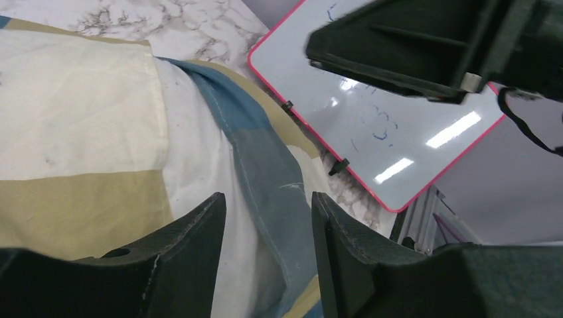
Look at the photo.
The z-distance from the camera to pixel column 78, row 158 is 16.6 cm.
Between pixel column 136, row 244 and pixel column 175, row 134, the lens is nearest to pixel column 136, row 244.
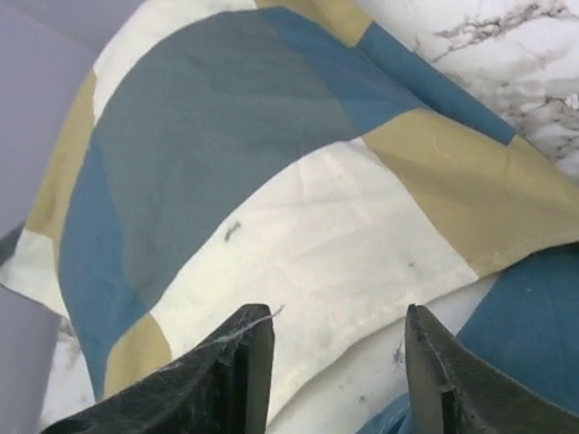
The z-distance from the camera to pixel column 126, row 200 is 33.6 cm.
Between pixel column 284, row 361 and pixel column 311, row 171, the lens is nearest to pixel column 284, row 361.
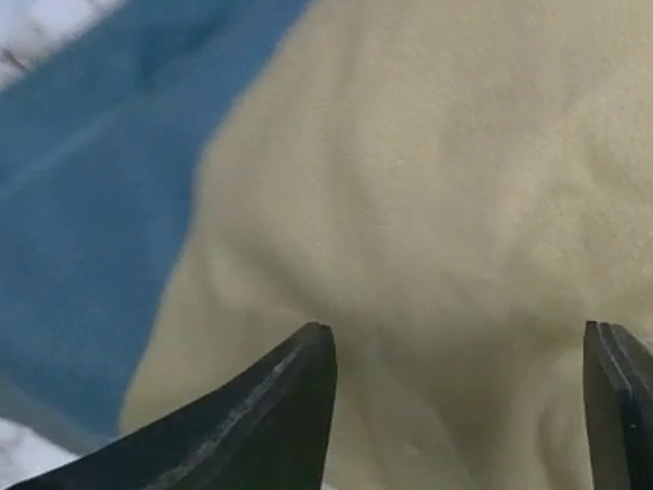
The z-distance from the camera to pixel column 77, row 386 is 20.6 cm.
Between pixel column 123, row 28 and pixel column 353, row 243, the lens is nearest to pixel column 353, row 243.
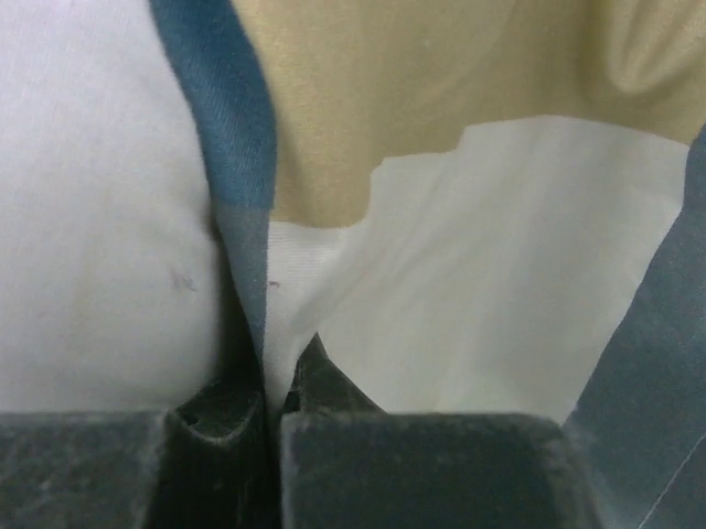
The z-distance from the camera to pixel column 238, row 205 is 10.0 cm.
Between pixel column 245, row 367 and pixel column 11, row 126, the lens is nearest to pixel column 11, row 126.
